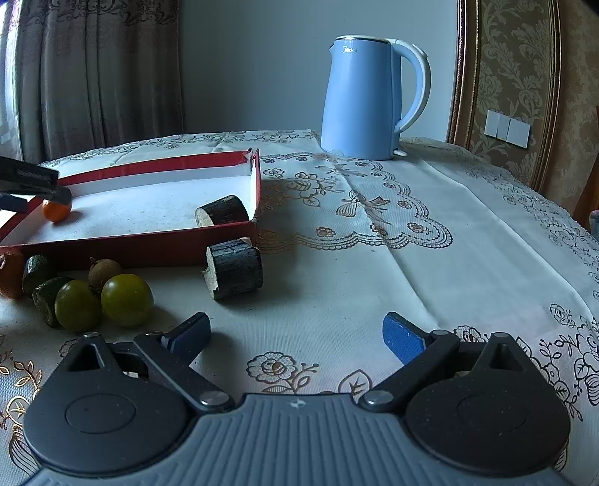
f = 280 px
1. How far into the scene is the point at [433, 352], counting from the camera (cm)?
7.6 cm.
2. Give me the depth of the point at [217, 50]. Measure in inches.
39.7 in.
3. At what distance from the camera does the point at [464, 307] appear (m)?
0.174 m.
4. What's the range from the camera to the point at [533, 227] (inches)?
11.6 in.
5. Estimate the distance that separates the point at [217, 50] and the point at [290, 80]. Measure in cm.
39.8 cm.
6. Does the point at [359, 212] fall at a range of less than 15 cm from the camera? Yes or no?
No.
